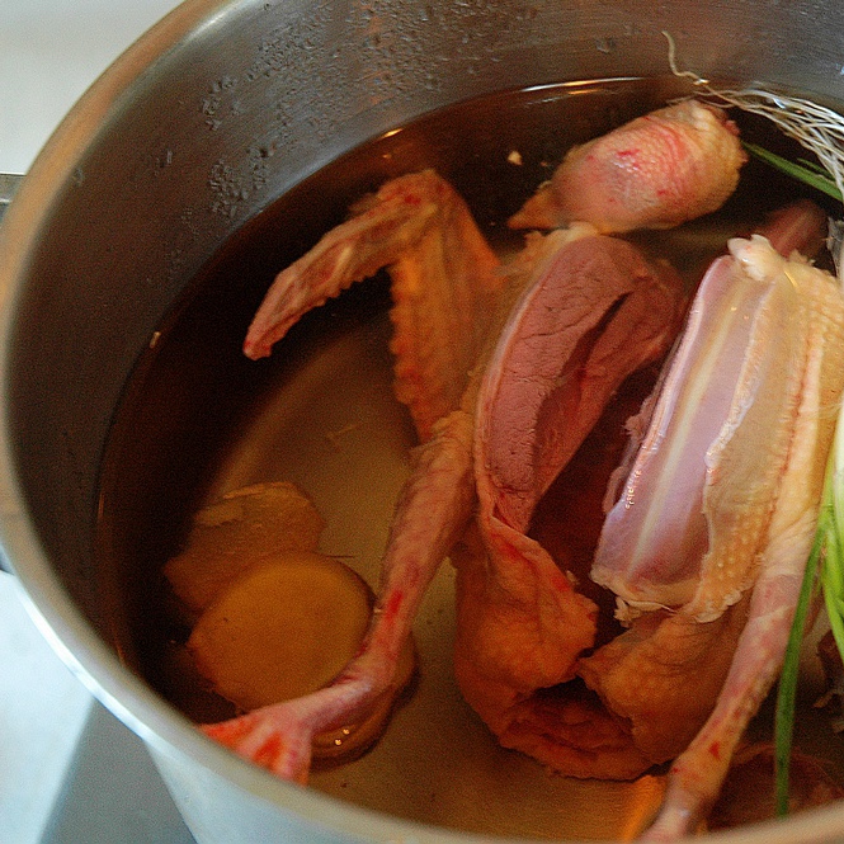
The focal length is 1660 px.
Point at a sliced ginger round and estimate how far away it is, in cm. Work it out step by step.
Position in the image: (282, 628)
Edge pixels: (203, 675), (363, 580)
Apparent size = √((363 - 203)² + (675 - 580)²) = 186 px
Actual size ≈ 4.4 cm
Distance from the camera = focal length · actual size / apparent size = 1660 · 4.4 / 186 = 39.3 cm
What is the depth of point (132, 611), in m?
0.39
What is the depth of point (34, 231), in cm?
35.1
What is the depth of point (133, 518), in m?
0.40
